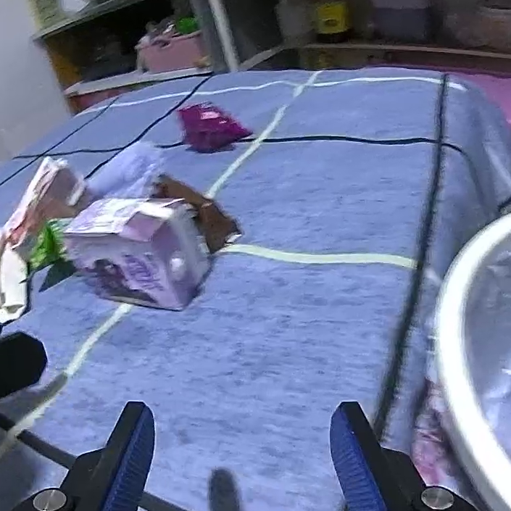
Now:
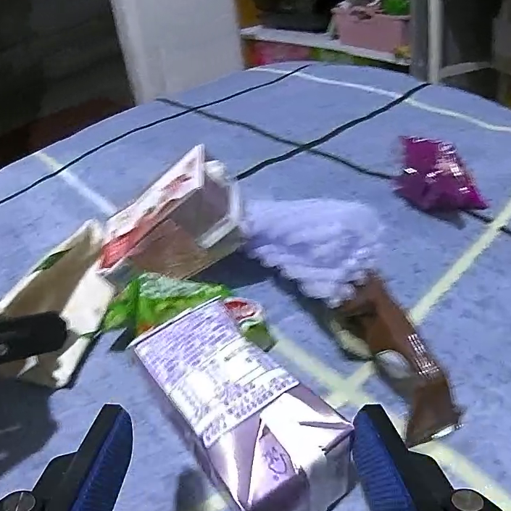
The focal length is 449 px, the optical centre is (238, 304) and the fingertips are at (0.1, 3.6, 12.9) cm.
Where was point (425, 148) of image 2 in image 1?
[193, 111]
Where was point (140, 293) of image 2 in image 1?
[52, 231]
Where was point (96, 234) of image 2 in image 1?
out of view
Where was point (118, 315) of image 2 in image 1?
[40, 256]
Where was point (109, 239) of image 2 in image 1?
[9, 232]
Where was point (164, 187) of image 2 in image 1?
[34, 187]
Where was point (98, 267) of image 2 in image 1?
[9, 247]
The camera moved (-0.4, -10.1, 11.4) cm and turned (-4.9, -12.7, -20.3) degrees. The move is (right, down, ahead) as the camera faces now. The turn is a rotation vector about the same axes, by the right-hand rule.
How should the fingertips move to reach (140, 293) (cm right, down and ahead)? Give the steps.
Match in image 1: (52, 231)
Lens distortion: too large to triangulate
Depth by eye ≈ 19.7 cm
Right of the camera = (x - centre x) · depth / focal length = (140 - 238) · 19.7 / 449 = -4.3 cm
Down from the camera = (y - centre y) · depth / focal length = (293 - 304) · 19.7 / 449 = -0.5 cm
Offset = (right, down, depth) - fingertips = (-4.3, -0.5, 19.7) - (0.1, 3.6, 12.9) = (-4.4, -4.1, 6.8) cm
Between the fingers? no
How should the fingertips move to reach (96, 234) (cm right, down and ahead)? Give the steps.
Match in image 1: out of view, so can't triangulate
Depth by eye ≈ 23.2 cm
Right of the camera ≈ -7.7 cm
Down from the camera ≈ -3.8 cm
Offset = (right, down, depth) - fingertips = (-7.7, -3.8, 23.2) - (0.1, 3.6, 12.9) = (-7.8, -7.4, 10.3) cm
Between the fingers? no
